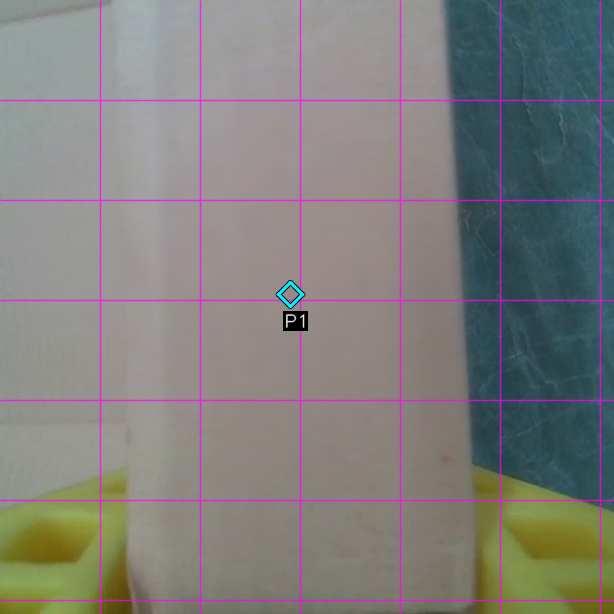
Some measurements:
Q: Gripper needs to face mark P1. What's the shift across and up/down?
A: Left by 0.2 centimetres / up by 4.5 centimetres.
